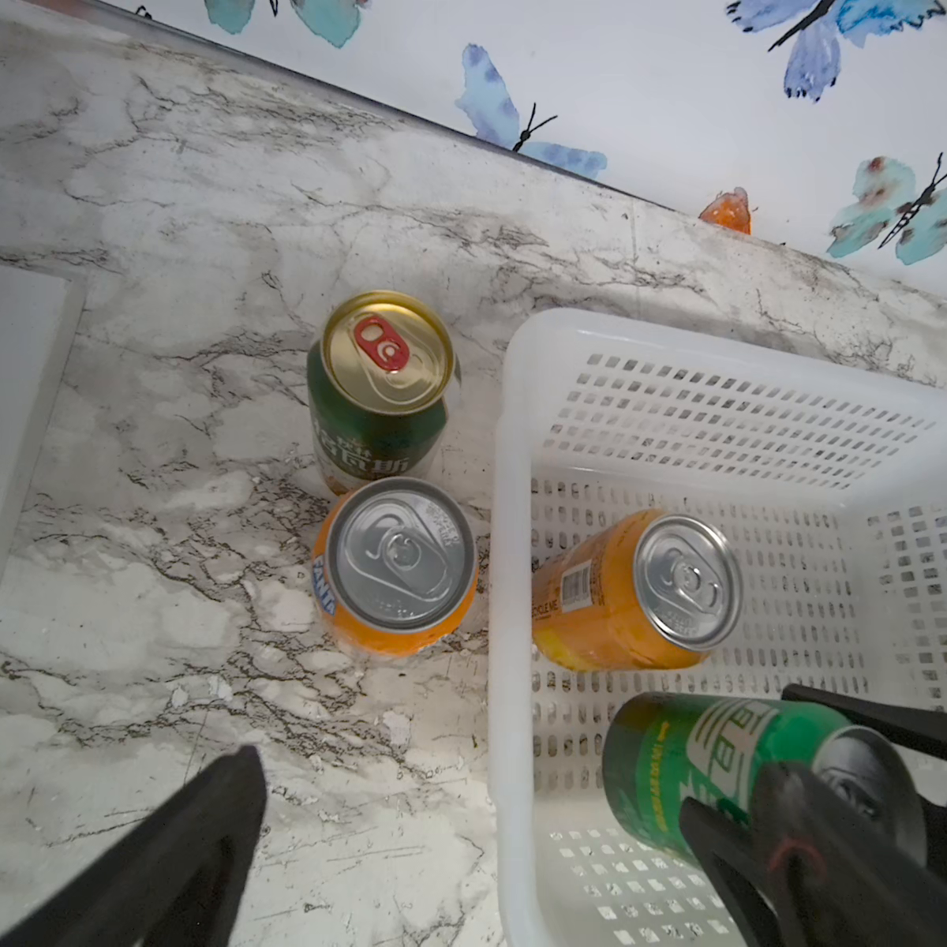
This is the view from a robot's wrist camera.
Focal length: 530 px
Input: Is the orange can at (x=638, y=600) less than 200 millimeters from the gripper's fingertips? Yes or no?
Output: Yes
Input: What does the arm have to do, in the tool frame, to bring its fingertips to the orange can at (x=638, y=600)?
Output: Right: 52 millimeters / down: 45 millimeters / forward: 105 millimeters
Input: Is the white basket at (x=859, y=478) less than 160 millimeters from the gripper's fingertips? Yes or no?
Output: No
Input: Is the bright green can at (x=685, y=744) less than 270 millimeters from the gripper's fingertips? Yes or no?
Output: Yes
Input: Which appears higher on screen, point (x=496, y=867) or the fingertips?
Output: The fingertips
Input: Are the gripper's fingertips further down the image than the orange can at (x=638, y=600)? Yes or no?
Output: Yes
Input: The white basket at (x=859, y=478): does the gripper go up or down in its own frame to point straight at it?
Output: Down
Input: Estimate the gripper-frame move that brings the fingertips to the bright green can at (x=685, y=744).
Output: Right: 63 millimeters / down: 72 millimeters / forward: 65 millimeters
